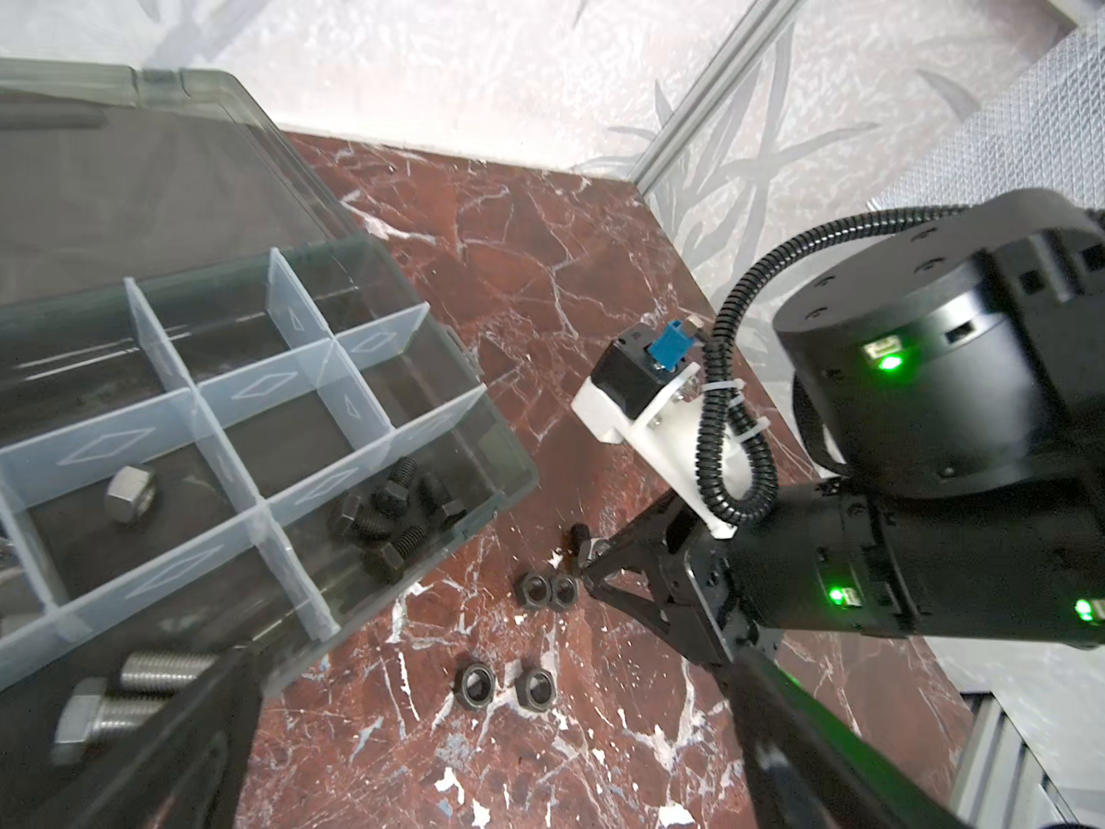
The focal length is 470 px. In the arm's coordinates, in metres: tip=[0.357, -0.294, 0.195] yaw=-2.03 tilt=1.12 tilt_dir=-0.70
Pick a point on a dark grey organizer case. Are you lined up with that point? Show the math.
Dark grey organizer case: pixel (485, 430)
Spot straight below the gripper: (327, 726)
Gap right in the image ≈ 0.067 m
Gap up in the image ≈ 0.158 m
Image right, in the arm's axes = (cos(yaw), sin(yaw)) = (cos(-2.03), sin(-2.03)) = (-0.443, -0.896)
Image up, in the arm's axes = (-sin(yaw), cos(yaw)) = (0.896, -0.443)
Move = gap right * image right + gap up * image up = 0.067 * (-0.443, -0.896) + 0.158 * (0.896, -0.443) = (0.112, -0.130) m
Goal = tip + move = (0.357, -0.294) + (0.112, -0.130) = (0.469, -0.424) m
Distance to move = sqrt(0.112^2 + (-0.130)^2) = 0.172 m
Lined up (within 0.02 m)? 0.172 >= 0.02, so no
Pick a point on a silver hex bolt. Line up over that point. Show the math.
Silver hex bolt: pixel (129, 491)
Spot straight below the gripper: (327, 726)
Gap right in the image ≈ -0.109 m
Gap up in the image ≈ 0.083 m
Image right, in the arm's axes = (cos(yaw), sin(yaw)) = (cos(-2.03), sin(-2.03)) = (-0.443, -0.896)
Image up, in the arm's axes = (-sin(yaw), cos(yaw)) = (0.896, -0.443)
Move = gap right * image right + gap up * image up = -0.109 * (-0.443, -0.896) + 0.083 * (0.896, -0.443) = (0.123, 0.061) m
Goal = tip + move = (0.357, -0.294) + (0.123, 0.061) = (0.480, -0.233) m
Distance to move = sqrt(0.123^2 + 0.061^2) = 0.137 m
Lined up already (within 0.02 m)? 0.137 >= 0.02, so no
